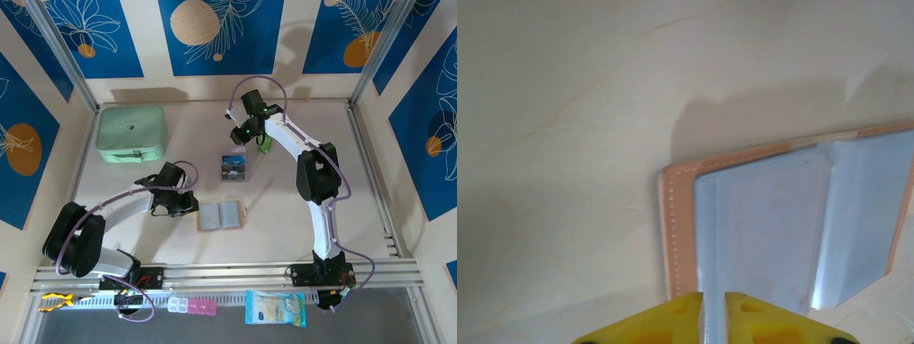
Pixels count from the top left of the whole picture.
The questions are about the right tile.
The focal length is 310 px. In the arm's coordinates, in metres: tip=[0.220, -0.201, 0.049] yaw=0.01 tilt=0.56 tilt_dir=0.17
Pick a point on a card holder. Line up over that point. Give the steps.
Card holder: at (788, 224)
Going straight down, the gripper lands at: (674, 263)
Gap right in the picture ≈ 0.051 m
Gap up in the picture ≈ 0.004 m
Picture right, in the arm's axes = (cos(yaw), sin(yaw)) = (cos(0.01), sin(0.01)) = (1.000, 0.010)
Picture up, in the arm's axes = (-sin(yaw), cos(yaw)) = (-0.010, 1.000)
Move = gap right × picture right + gap up × picture up = 0.051 × (1.000, 0.010) + 0.004 × (-0.010, 1.000) = (0.051, 0.005) m
New position = tip + move = (0.220, -0.201) + (0.051, 0.005) = (0.271, -0.196) m
Distance to move = √(0.051² + 0.005²) = 0.051 m
Lined up already (within 0.02 m)? 0.051 ≥ 0.02, so no
